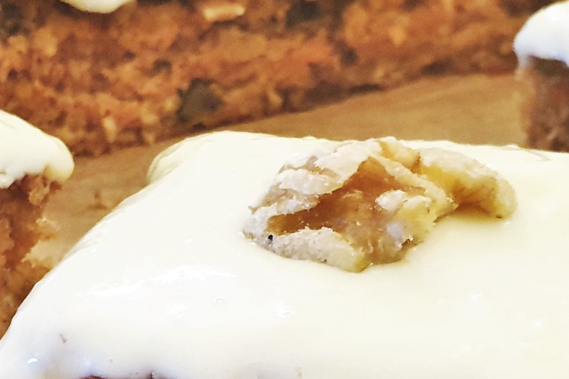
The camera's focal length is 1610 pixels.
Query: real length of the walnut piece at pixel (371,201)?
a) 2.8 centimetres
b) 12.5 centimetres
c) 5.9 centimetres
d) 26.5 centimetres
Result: a) 2.8 centimetres
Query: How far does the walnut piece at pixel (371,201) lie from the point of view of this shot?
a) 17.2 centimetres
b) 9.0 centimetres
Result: a) 17.2 centimetres
